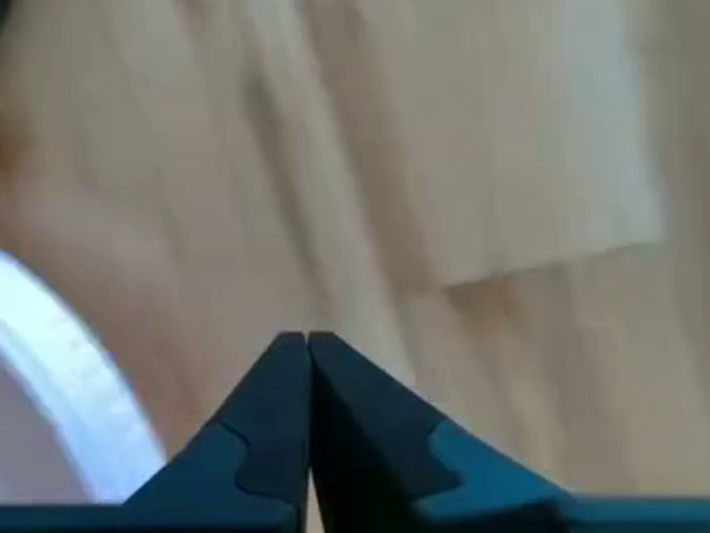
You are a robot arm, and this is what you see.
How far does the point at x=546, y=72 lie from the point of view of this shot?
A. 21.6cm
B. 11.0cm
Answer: B.
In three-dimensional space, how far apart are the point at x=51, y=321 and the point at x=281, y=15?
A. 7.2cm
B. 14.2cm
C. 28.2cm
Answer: A.
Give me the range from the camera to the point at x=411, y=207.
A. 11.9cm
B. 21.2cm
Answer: A.
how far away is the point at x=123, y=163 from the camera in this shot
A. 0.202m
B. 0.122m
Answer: B.
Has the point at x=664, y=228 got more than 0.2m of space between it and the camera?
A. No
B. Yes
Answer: A.
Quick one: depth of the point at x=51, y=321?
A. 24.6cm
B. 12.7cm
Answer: B.
